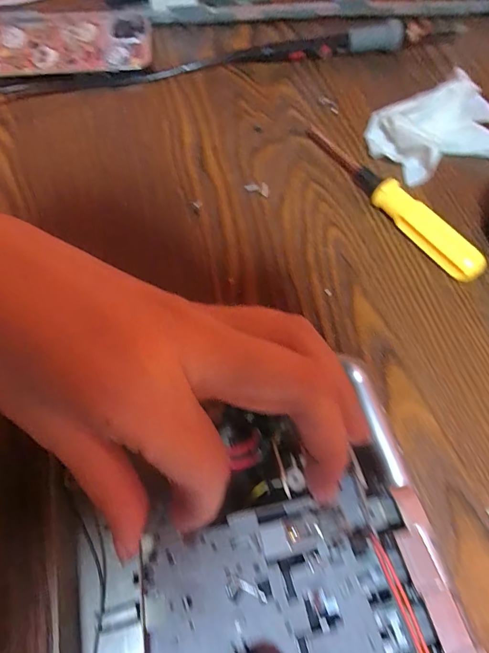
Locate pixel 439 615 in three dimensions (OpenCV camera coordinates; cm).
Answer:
(6.2, 9.3, 11.7)

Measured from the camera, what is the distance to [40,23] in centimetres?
33.1

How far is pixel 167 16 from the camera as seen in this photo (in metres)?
0.324

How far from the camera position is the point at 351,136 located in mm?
289

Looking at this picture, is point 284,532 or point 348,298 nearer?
point 284,532

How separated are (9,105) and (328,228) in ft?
0.915

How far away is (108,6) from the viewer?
335mm

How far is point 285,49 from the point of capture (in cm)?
30.5

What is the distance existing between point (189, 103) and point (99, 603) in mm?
323

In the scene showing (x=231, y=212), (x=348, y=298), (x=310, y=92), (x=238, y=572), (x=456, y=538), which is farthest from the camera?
(x=310, y=92)

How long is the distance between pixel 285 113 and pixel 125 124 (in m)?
0.129

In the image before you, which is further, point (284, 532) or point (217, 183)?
point (217, 183)

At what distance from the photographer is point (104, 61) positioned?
12.09 inches

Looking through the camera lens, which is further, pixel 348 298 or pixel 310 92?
pixel 310 92

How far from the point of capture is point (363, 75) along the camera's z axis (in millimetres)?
309

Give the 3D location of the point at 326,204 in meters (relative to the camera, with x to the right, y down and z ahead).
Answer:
(0.058, -0.086, 0.257)

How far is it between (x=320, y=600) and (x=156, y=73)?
1.203 feet

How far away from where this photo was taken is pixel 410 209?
23.4 centimetres

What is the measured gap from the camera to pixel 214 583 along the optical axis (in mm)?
122

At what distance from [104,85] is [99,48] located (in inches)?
1.43

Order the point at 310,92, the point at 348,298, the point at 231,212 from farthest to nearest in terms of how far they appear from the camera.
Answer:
the point at 310,92, the point at 231,212, the point at 348,298

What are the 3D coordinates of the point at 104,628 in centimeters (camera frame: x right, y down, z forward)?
(-5.1, 11.1, 13.4)
